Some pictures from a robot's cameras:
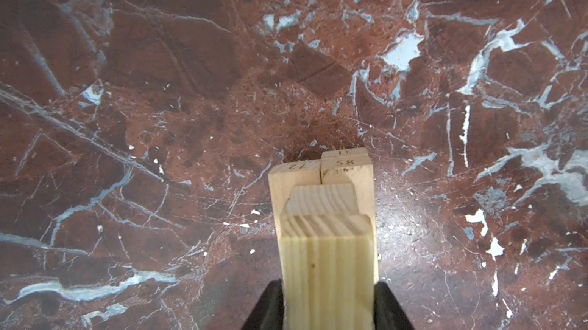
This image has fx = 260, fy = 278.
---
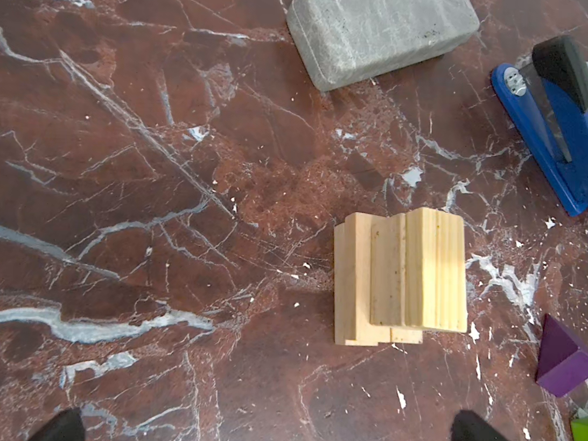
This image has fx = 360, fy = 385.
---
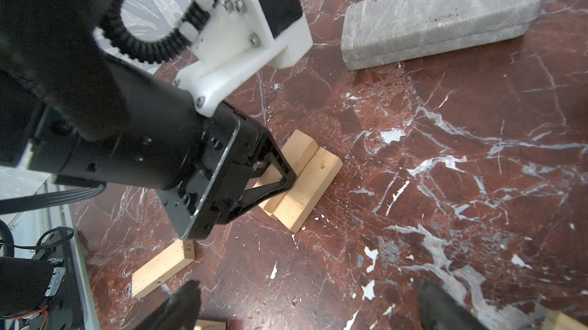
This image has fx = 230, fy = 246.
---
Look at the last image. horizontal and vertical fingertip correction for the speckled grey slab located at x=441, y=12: Right: 12 cm; up: 11 cm.
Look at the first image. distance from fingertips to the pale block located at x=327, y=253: 3 cm.
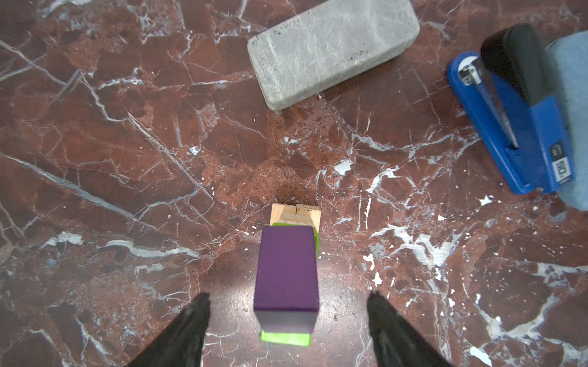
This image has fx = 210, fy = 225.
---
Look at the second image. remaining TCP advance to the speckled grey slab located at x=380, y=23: 24 cm.
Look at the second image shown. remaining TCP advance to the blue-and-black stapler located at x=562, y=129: 26 cm.
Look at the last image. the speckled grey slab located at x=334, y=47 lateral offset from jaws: Right: 5 cm.
